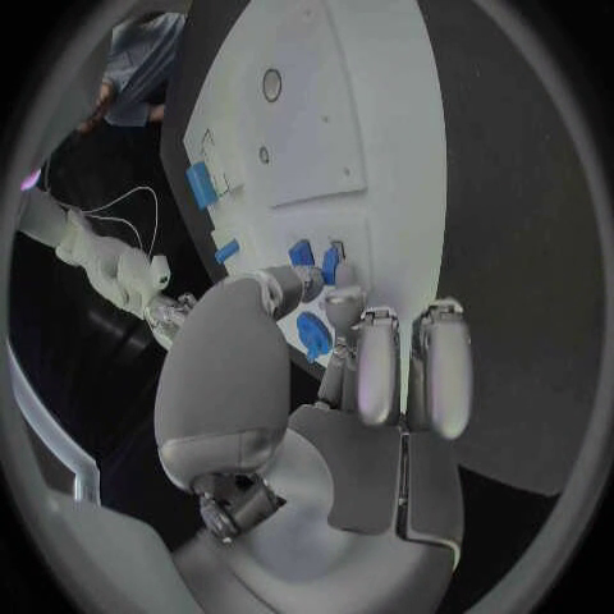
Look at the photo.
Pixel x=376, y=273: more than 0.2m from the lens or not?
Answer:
no
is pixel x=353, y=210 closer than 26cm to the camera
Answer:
yes
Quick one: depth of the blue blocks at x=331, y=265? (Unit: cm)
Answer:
~13cm
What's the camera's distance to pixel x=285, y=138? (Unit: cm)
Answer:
~11cm
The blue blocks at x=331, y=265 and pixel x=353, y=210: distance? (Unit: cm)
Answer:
~4cm
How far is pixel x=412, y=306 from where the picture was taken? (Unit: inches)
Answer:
~5in
